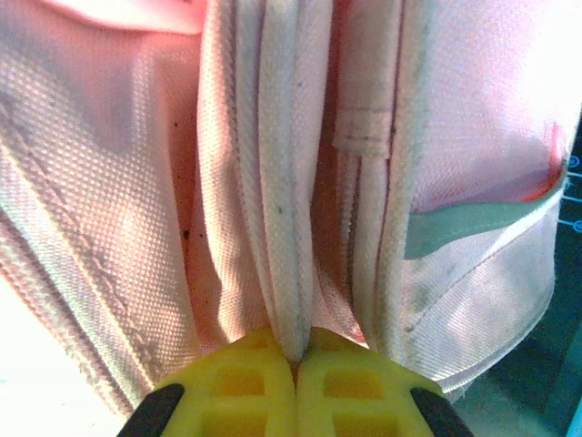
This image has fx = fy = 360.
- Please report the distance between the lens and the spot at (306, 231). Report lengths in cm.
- ~7.2cm
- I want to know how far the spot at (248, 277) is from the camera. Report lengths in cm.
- ~8.1cm
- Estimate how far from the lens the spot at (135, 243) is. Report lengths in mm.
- ~72mm
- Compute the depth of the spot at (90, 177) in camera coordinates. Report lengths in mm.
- ~65mm
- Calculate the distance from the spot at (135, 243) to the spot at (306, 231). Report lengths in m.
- ~0.035m
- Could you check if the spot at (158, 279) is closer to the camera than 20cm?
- yes
